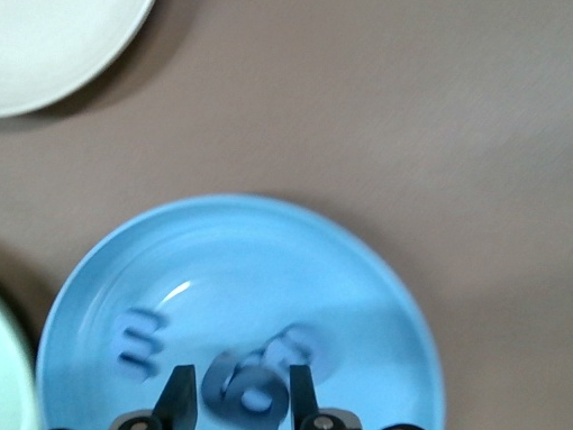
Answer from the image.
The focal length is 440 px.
What's the distance to pixel <24, 337> from the camera position? Roughly is fine. Answer in a sentence.
Answer:
That's 22 cm.
What's the distance to the blue plate located at <245, 243> from the camera position? Roughly is fine. Answer in a sentence.
Answer:
That's 20 cm.
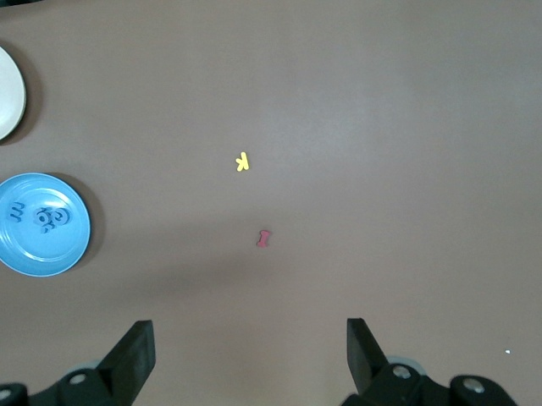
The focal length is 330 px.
What's the distance to the blue plate located at <51, 254> from the camera position? Roughly is fine. Answer in a sentence.
Answer:
That's 62 cm.
What's the distance to pixel <411, 241> from the camera position? Roughly is fine. Answer in a sentence.
Answer:
That's 64 cm.
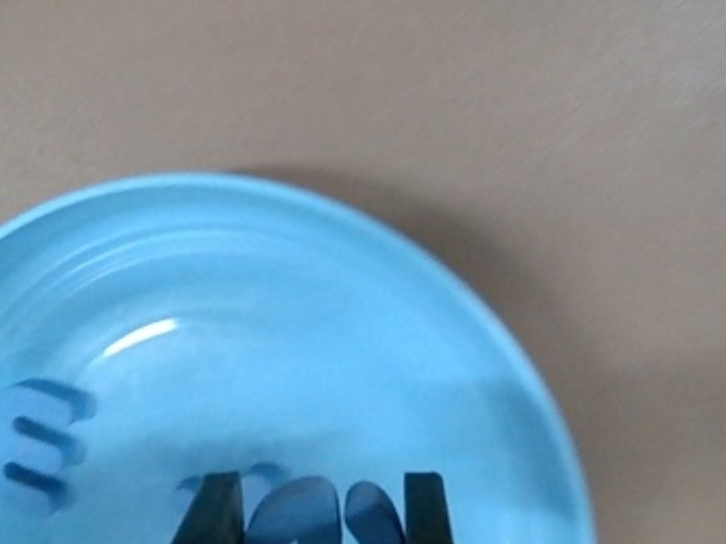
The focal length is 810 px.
What's the distance to pixel <270, 480> from the camera position? Roughly is fine. Answer in a sentence.
Answer:
That's 21 cm.
What's the distance to the blue plate located at <224, 298> from the camera position? Roughly is fine. Answer in a sentence.
Answer:
That's 21 cm.
